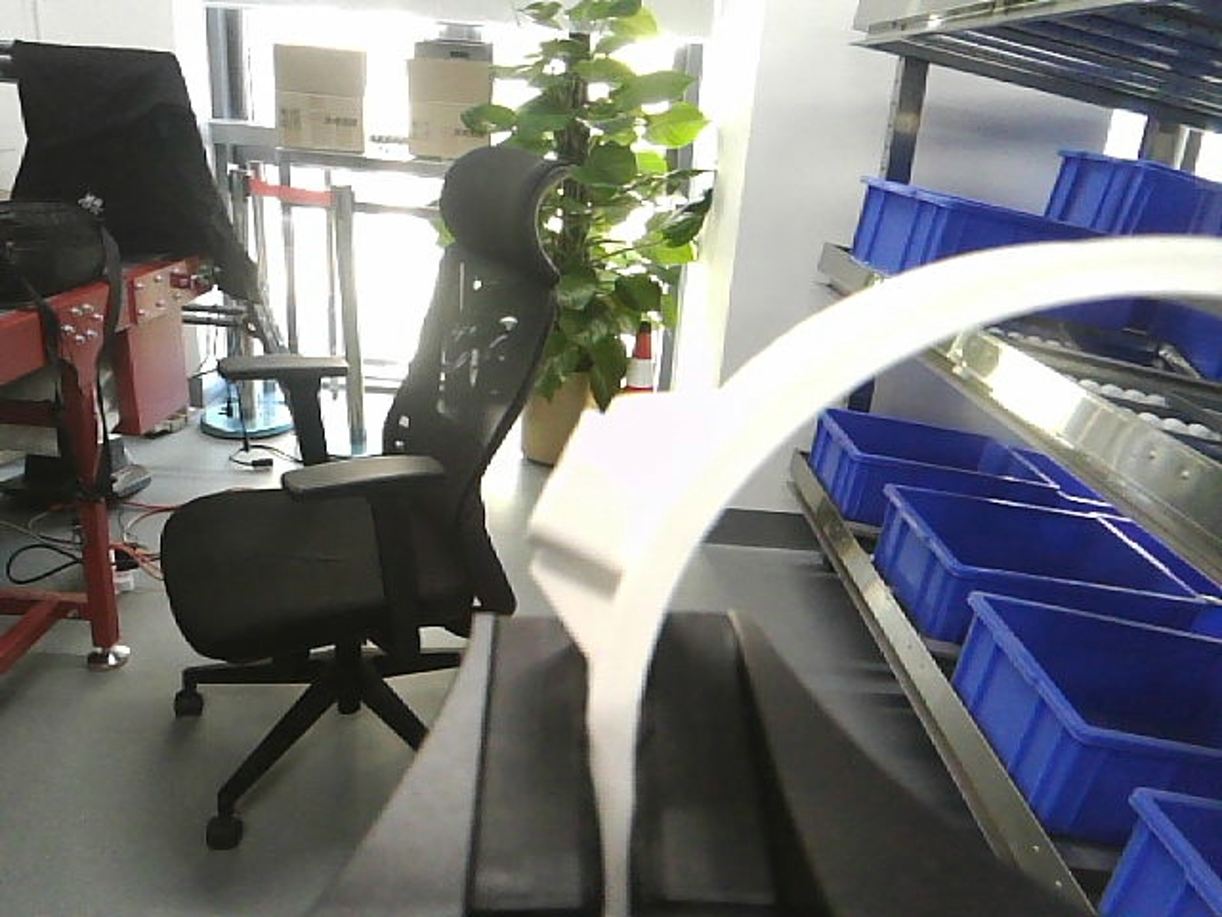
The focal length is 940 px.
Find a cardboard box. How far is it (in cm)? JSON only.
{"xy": [319, 81], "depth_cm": 266.7}
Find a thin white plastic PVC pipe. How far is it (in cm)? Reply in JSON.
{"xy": [646, 472], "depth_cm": 9.2}
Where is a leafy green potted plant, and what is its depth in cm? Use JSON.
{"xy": [625, 214], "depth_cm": 278.6}
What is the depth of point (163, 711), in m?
1.80
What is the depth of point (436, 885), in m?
0.07
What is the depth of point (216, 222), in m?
2.10
